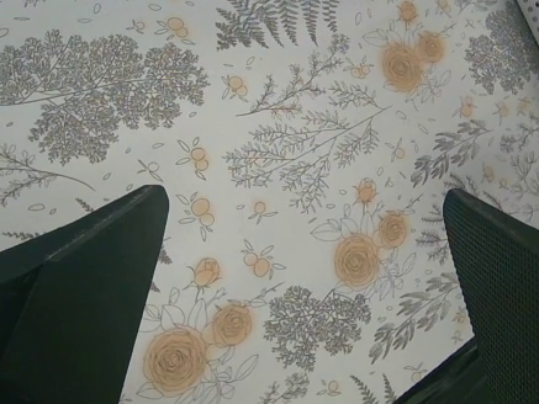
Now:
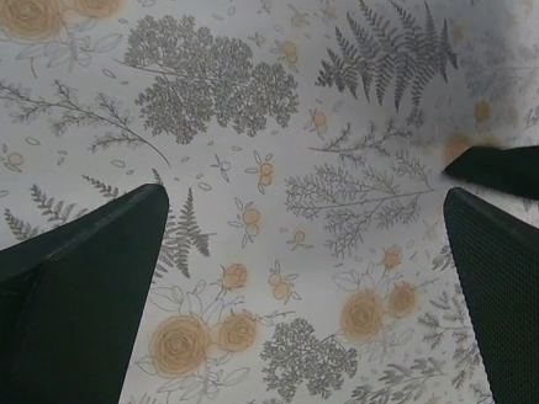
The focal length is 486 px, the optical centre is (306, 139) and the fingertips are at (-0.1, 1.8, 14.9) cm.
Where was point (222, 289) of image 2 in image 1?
[199, 288]
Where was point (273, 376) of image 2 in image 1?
[285, 352]
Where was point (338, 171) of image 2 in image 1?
[276, 128]
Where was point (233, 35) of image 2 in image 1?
[109, 32]
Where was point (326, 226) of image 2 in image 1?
[284, 186]
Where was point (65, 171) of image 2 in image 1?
out of view
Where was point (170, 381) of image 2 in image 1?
[180, 397]
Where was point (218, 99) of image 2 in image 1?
[119, 102]
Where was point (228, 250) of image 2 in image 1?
[190, 249]
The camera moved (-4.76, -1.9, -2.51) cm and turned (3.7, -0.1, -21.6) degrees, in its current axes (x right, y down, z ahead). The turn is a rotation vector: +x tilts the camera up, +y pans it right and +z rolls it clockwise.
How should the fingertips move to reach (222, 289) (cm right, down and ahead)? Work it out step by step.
Match in image 1: (199, 288)
Lens distortion: small
Corrected for the turn = (199, 288) rotated by (-3.7, 0.1, 21.6) degrees = (144, 271)
Disparity in x = 144 - 222 = -78 px
Pixels from centre = 144 - 306 = -162 px
Depth = (focal length × move right - pixels from centre × move ahead) / disparity = (486 × (-4.76) - (-162) × (-2.51)) / (-78) = (-2313.36 - 406.62) / (-78) = -2719.98 / (-78) = 34.9 cm
Right of the camera = (x - centre x) × depth / focal length = (222 - 306) × 34.9 / 486 = -6.0 cm
Down from the camera = (y - centre y) × depth / focal length = (289 - 139) × 34.9 / 486 = 10.8 cm
Offset = (right, down, depth) - fingertips = (-6.0, 10.8, 34.9) - (-0.1, 1.8, 14.9) = (-5.9, 9.0, 20.0) cm
Is that point where the fingertips would close? no
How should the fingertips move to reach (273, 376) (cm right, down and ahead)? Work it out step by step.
Match in image 1: (285, 352)
Lens distortion: small
Corrected for the turn = (285, 352) rotated by (-3.7, 0.1, 21.6) degrees = (200, 366)
Disparity in x = 200 - 273 = -73 px
Pixels from centre = 200 - 306 = -106 px
Depth = (focal length × move right - pixels from centre × move ahead) / disparity = (486 × (-4.76) - (-106) × (-2.51)) / (-73) = (-2313.36 - 266.06) / (-73) = -2579.42 / (-73) = 35.3 cm
Right of the camera ≈ -2.4 cm
Down from the camera ≈ 17.4 cm
Offset = (right, down, depth) - fingertips = (-2.4, 17.4, 35.3) - (-0.1, 1.8, 14.9) = (-2.3, 15.6, 20.4) cm
Is that point where the fingertips would close? no
